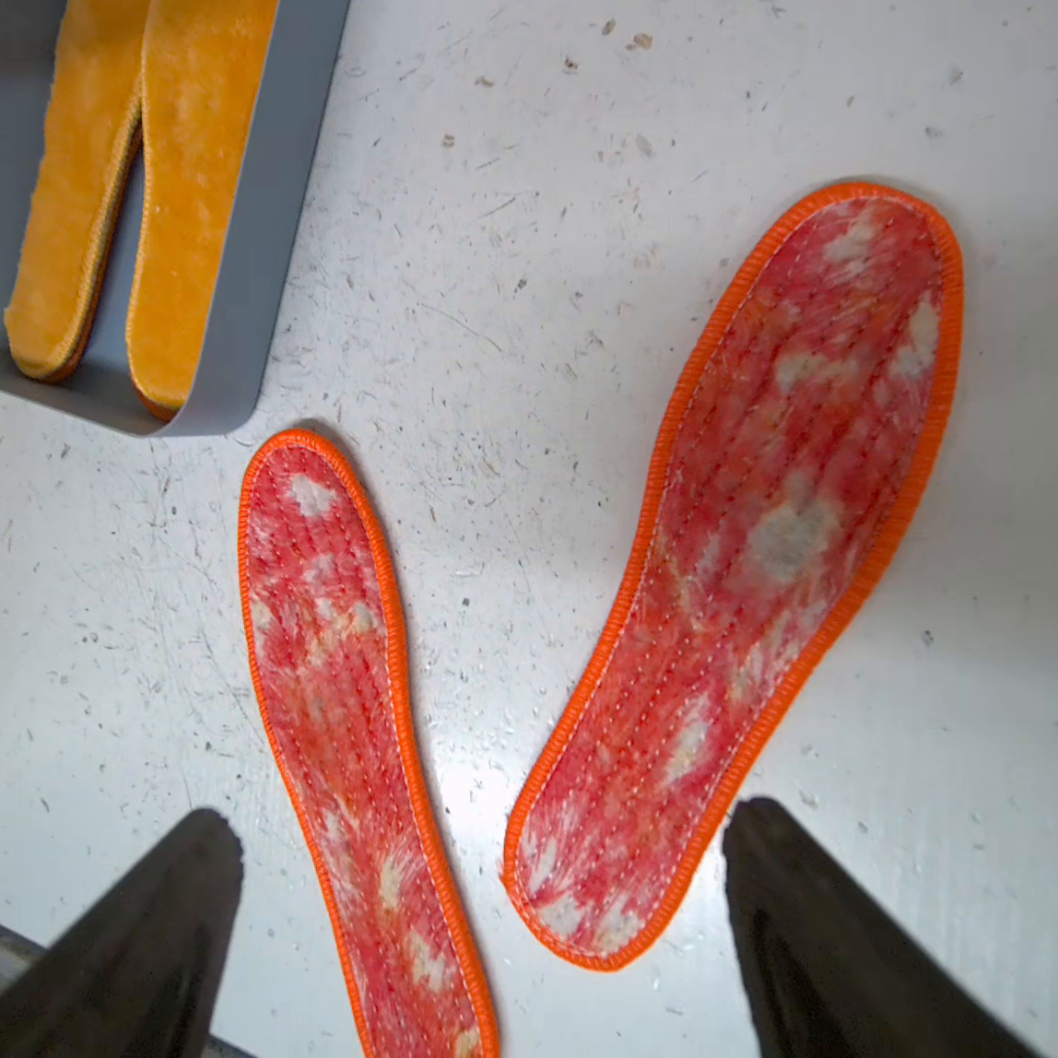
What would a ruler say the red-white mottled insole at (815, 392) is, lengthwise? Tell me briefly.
The object referred to as the red-white mottled insole at (815, 392) is roughly 241 millimeters long.
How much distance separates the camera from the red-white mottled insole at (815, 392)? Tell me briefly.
The depth of the red-white mottled insole at (815, 392) is 185 millimeters.
